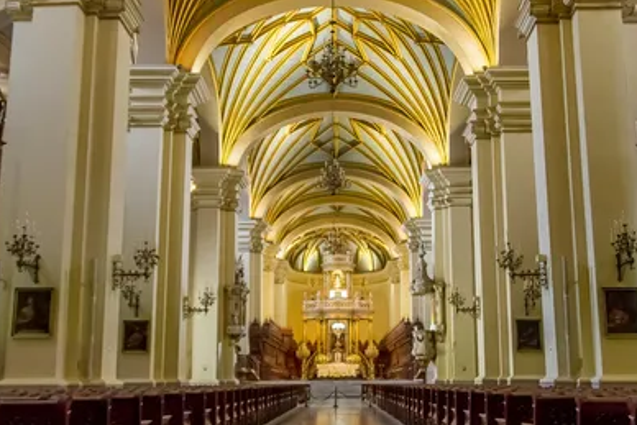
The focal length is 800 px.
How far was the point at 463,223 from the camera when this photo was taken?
1948 cm

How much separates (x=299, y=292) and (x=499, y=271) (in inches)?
1242

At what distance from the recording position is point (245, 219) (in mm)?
28660

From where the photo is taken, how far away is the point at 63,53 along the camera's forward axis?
30.7 ft

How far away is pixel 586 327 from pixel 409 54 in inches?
520

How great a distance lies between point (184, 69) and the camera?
1509 cm

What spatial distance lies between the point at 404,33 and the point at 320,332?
2520 centimetres

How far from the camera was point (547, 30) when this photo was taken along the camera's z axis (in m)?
9.77

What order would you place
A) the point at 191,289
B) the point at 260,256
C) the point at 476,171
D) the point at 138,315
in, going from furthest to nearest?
the point at 260,256
the point at 191,289
the point at 476,171
the point at 138,315

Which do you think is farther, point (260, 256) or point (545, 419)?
point (260, 256)

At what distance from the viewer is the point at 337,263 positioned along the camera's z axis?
1698 inches

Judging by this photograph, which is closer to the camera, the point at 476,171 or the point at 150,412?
the point at 150,412

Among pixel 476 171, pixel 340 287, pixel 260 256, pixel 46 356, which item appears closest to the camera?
pixel 46 356

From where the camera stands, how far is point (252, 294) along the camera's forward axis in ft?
96.6

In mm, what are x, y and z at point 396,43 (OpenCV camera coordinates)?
(2020, -4375, 20665)

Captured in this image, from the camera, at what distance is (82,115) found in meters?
9.61

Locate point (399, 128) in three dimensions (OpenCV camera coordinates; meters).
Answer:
(2.38, -2.45, 23.34)

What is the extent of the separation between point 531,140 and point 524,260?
2.09 metres

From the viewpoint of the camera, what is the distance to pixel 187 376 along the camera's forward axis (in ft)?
55.3

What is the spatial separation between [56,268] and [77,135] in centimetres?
163

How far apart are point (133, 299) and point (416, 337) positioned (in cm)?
1486

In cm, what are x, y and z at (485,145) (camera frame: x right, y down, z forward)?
(304, -123, 1455)

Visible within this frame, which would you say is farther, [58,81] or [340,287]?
[340,287]
